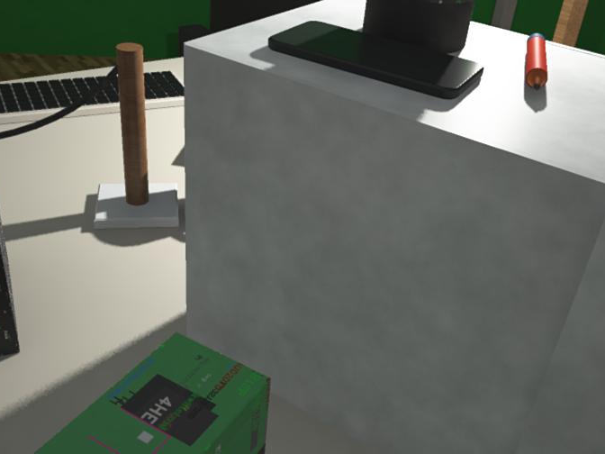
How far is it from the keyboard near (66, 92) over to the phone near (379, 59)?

77cm

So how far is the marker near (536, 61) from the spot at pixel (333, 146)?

17cm

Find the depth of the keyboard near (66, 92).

111cm

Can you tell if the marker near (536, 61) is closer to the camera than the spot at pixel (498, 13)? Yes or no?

yes

